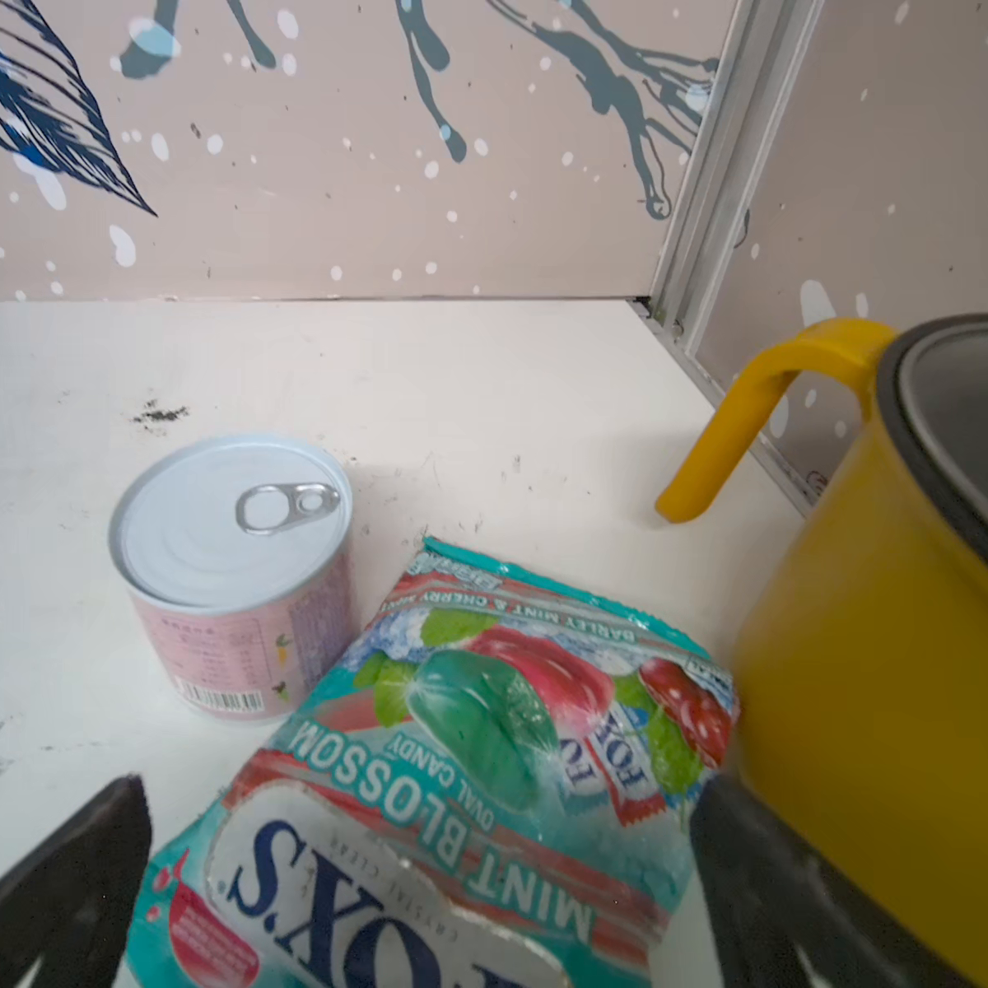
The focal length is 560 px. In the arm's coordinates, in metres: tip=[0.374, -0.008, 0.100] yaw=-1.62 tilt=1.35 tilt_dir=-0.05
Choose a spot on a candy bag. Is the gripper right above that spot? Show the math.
Candy bag: pixel (449, 768)
Going straight down, the gripper lands at: (414, 909)
Offset right in the image ≈ 0.009 m
Offset up in the image ≈ 0.028 m
Image right, in the arm's axes = (cos(yaw), sin(yaw)) = (cos(-1.62), sin(-1.62)) = (-0.049, -0.999)
Image up, in the arm's axes = (-sin(yaw), cos(yaw)) = (0.999, -0.049)
Move = offset right · image right + offset up · image up = 0.009 · (-0.049, -0.999) + 0.028 · (0.999, -0.049) = (0.028, -0.010) m
Goal = tip + move = (0.374, -0.008) + (0.028, -0.010) = (0.402, -0.018) m
Length of the move = √(0.028² + (-0.010)²) = 0.030 m
Lined up (within 0.02 m)? 0.030 ≥ 0.02, so no
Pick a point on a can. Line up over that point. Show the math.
Can: pixel (235, 583)
Going straight down, the gripper lands at: (414, 909)
Offset right in the image ≈ -0.052 m
Offset up in the image ≈ 0.064 m
Image right, in the arm's axes = (cos(yaw), sin(yaw)) = (cos(-1.62), sin(-1.62)) = (-0.049, -0.999)
Image up, in the arm's axes = (-sin(yaw), cos(yaw)) = (0.999, -0.049)
Move = offset right · image right + offset up · image up = -0.052 · (-0.049, -0.999) + 0.064 · (0.999, -0.049) = (0.066, 0.049) m
Goal = tip + move = (0.374, -0.008) + (0.066, 0.049) = (0.440, 0.041) m
Length of the move = √(0.066² + 0.049²) = 0.082 m
Lined up before the move (within 0.02 m)? 0.082 ≥ 0.02, so no
